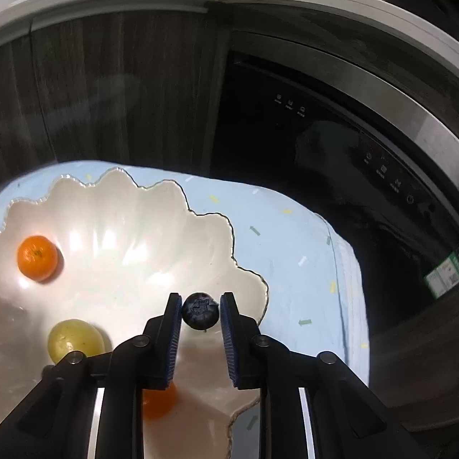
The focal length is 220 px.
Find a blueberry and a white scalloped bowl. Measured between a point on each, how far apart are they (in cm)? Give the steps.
Blueberry: at (200, 310), depth ≈ 11.4 cm
White scalloped bowl: at (132, 244), depth ≈ 21.5 cm
Gap in the image plane ≈ 7.5 cm
Depth gap = 21.5 - 11.4 = 10.1 cm
Distance = √(gap in the image plane² + depth gap²) = √(7.5² + 10.1²) = 12.6 cm
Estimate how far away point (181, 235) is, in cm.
19.6
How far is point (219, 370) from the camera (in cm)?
14.3
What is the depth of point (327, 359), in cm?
6.4
